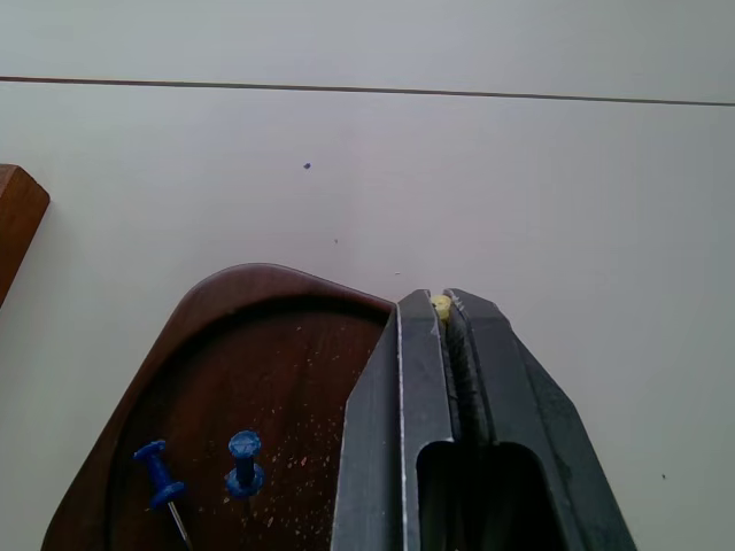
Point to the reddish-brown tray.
(x=265, y=367)
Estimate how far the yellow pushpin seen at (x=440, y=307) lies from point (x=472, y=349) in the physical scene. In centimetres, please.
About 2.0 centimeters.
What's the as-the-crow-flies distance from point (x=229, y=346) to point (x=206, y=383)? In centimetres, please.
About 1.1 centimeters.
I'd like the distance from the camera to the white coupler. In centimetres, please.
White coupler not visible.
